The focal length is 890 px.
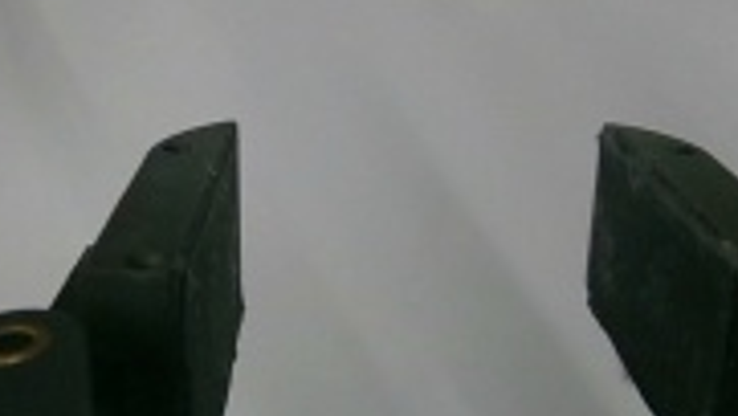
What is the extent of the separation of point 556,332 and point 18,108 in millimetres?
128

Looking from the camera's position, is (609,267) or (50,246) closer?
(609,267)

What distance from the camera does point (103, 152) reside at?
19.4cm

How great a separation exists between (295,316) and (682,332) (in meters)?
0.11

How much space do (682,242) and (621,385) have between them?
0.10 m

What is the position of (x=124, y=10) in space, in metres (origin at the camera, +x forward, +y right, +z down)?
(0.204, -0.058, -0.047)

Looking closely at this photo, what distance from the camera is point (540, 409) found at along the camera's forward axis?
17.3cm

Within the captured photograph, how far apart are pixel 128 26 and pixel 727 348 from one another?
0.534 ft

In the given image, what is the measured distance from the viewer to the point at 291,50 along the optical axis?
7.78 inches

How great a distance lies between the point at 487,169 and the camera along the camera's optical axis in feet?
0.61

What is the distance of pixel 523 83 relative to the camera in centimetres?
19.1

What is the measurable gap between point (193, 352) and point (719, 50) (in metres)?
0.15

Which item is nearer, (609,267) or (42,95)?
(609,267)

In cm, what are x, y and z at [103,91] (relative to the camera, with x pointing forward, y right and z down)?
(19.8, -6.1, -2.7)

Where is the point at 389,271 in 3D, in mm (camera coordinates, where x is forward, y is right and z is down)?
(182, 4, 13)

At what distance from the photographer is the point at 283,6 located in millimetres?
201

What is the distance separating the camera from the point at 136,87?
7.80 inches

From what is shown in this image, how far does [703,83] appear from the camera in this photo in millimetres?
188

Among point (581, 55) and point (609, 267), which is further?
point (581, 55)

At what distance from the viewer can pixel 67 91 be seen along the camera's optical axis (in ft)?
0.65

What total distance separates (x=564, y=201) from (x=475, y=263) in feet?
0.07
